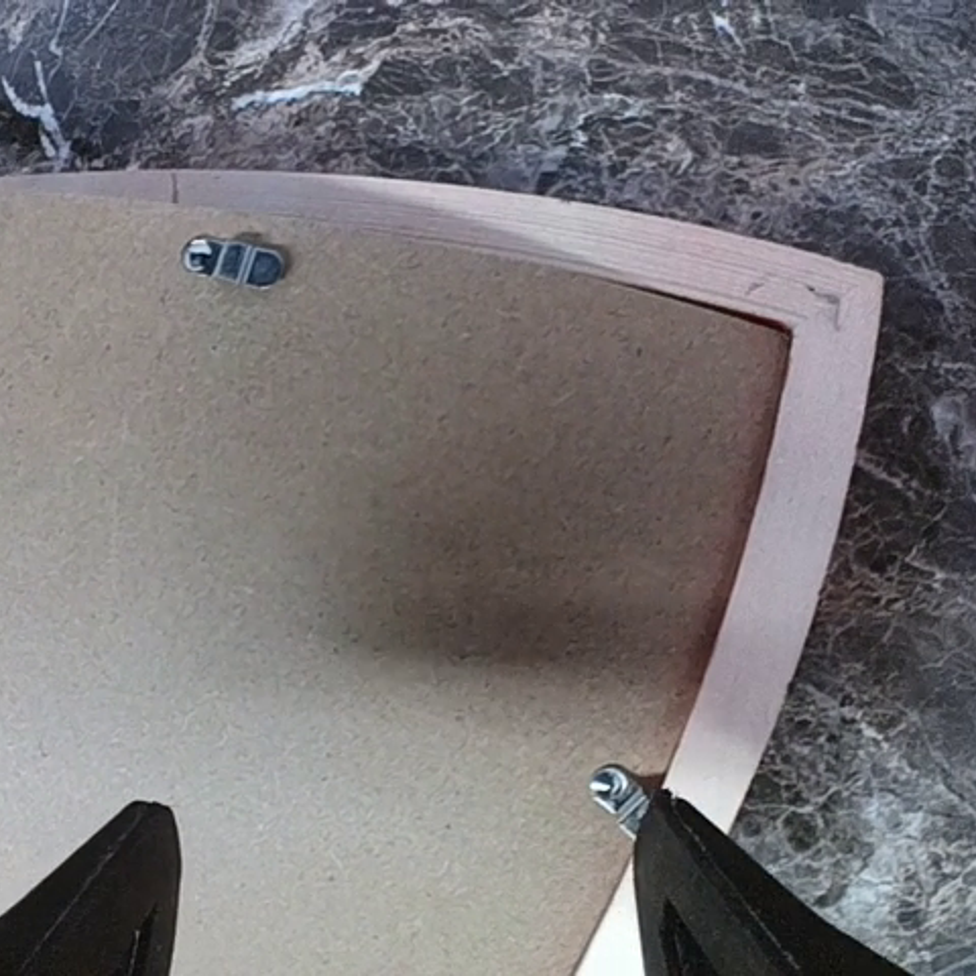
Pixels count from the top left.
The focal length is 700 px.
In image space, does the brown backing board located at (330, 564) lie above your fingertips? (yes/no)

Yes

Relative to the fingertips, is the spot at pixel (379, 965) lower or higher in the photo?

Lower

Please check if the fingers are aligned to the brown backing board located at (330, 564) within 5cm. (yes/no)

Yes

